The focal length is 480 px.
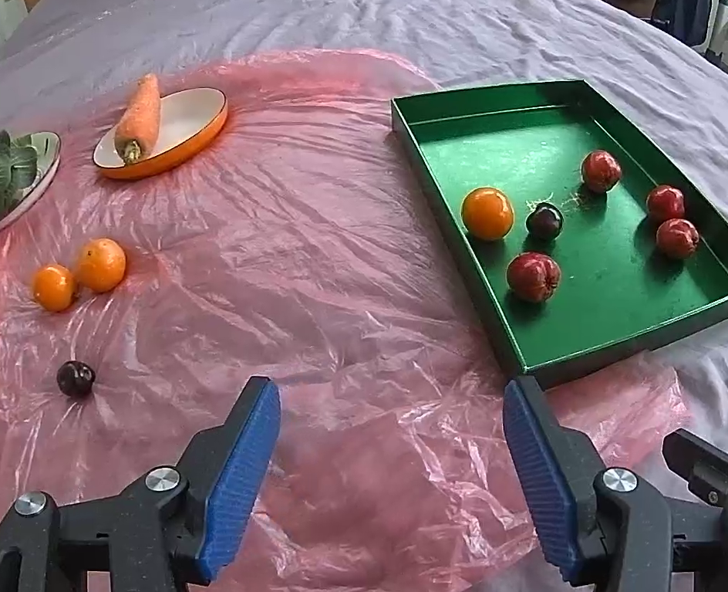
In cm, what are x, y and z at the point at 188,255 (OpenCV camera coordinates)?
(-13.6, -3.0, 34.9)

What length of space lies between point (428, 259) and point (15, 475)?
33.7cm

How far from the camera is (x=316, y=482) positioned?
0.779 feet

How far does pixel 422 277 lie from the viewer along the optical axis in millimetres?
320

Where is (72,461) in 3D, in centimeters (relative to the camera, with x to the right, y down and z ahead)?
(-19.1, 11.1, 25.5)

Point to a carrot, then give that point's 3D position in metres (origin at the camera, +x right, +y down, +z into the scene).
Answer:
(139, 113), at (-0.251, -0.198, 0.457)

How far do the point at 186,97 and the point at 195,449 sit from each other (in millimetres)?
551

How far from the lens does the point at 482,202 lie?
322 mm

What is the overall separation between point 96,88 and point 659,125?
77.5 centimetres

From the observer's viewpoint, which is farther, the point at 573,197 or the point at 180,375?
the point at 573,197

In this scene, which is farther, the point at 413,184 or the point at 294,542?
the point at 413,184

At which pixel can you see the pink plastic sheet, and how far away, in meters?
(262,299), 0.315 meters

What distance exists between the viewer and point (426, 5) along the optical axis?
69.2cm

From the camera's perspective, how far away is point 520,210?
35.7 centimetres

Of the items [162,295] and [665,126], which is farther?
[665,126]

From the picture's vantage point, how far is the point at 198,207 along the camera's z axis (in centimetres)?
38.5

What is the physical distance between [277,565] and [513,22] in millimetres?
738

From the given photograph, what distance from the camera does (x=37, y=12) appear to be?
3.304 feet

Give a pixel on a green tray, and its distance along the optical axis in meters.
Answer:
[678,324], 0.250 meters

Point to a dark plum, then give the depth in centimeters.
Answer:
(75, 377), 28.6 centimeters

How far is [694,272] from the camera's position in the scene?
0.986ft
